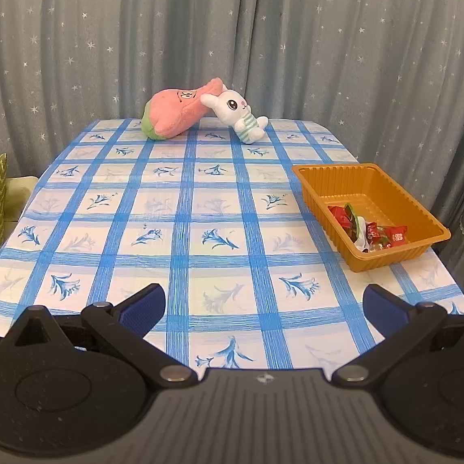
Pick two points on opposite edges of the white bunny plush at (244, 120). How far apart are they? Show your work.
True size ≈ 15.9 cm
Endpoints: (218, 95), (262, 137)
Size in pixels = √((262 - 218)² + (137 - 95)²) = 61 px
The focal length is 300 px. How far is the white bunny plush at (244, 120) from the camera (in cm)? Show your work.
Distance = focal length × true size / size in pixels = 300 × 15.9 / 61 = 78.2 cm
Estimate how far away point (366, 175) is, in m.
0.645
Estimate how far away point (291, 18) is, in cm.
81.1
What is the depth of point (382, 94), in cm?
107.2
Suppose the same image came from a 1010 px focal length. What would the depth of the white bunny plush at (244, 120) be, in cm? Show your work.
Distance = focal length × true size / size in pixels = 1010 × 15.9 / 61 = 263.3 cm
